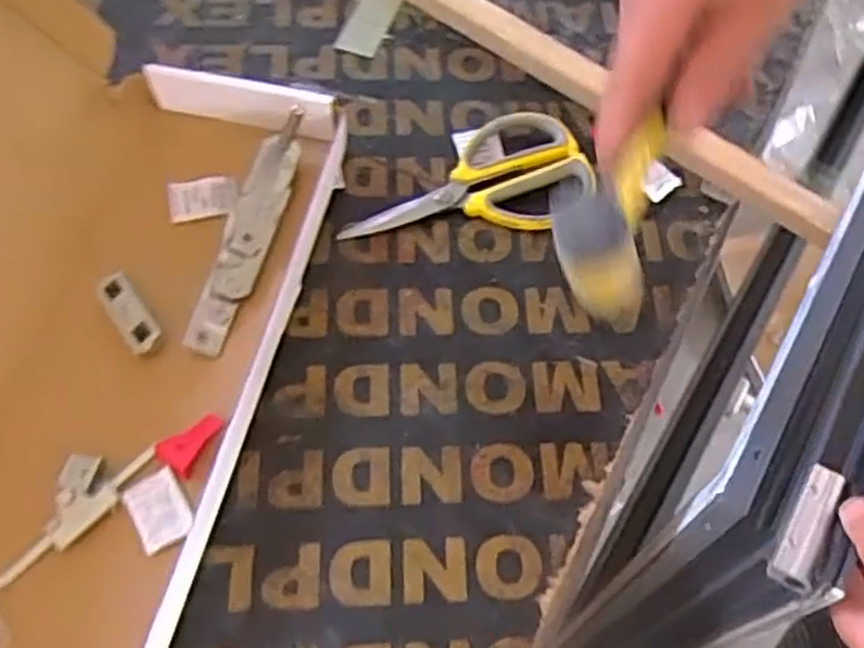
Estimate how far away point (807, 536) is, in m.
0.369
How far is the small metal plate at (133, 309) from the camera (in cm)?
46.0
